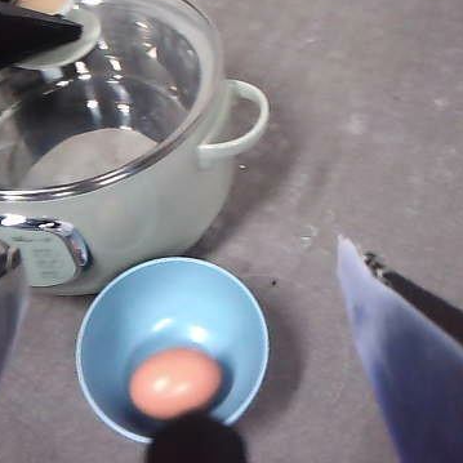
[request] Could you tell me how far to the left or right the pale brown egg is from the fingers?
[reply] left: 0.006 meters
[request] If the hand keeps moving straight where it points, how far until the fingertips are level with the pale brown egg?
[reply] about 0.172 meters
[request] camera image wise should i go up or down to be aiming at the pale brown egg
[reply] down
